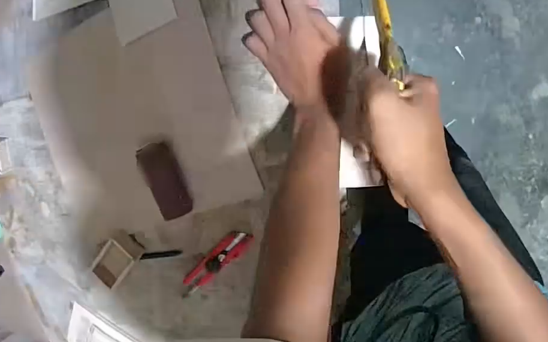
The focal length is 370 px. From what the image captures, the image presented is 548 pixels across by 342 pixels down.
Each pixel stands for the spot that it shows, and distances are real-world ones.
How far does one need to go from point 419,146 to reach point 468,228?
0.069 metres

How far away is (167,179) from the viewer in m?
0.479

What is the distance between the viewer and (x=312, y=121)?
1.234 feet

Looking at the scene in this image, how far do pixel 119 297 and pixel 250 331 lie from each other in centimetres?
43.9

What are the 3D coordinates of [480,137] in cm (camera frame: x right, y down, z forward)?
(74.7, -12.1, 119.4)

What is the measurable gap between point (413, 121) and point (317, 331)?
0.169 m

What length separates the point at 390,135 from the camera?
255mm

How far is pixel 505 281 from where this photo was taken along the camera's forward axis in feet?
0.705

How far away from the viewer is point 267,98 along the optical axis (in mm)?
449

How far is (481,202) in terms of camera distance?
611mm

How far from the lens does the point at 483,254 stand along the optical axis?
0.224 metres

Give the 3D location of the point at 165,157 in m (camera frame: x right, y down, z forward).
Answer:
(-0.144, -0.017, 0.468)

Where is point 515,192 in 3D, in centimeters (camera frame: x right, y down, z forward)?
(94.4, 9.3, 122.9)

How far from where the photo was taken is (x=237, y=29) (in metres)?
0.427

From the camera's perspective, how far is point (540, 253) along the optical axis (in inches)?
50.66
